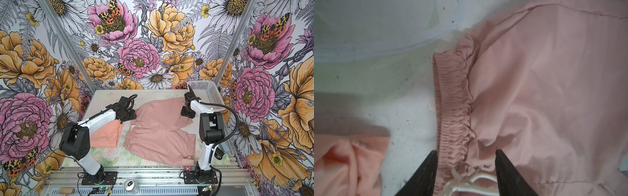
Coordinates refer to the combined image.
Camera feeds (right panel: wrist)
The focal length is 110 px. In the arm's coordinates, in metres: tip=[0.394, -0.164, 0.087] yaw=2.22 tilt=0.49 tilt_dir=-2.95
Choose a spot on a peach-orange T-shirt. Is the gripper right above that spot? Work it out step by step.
Peach-orange T-shirt: at (339, 161)
Going straight down, the gripper lands at: (458, 136)
Gap right in the image ≈ -0.118 m
Gap up in the image ≈ -0.011 m
Image right, in the arm's axes = (cos(yaw), sin(yaw)) = (cos(2.22), sin(2.22)) = (-0.605, 0.797)
Image up, in the arm's axes = (-sin(yaw), cos(yaw)) = (-0.797, -0.605)
Move = gap right · image right + gap up · image up = -0.118 · (-0.605, 0.797) + (-0.011) · (-0.797, -0.605) = (0.080, -0.087) m
Target = tip + move = (0.394, -0.164) + (0.080, -0.087) = (0.474, -0.251) m
Distance to move = √(0.080² + (-0.087)²) = 0.118 m
Lined up (within 0.02 m)? 0.118 ≥ 0.02, so no
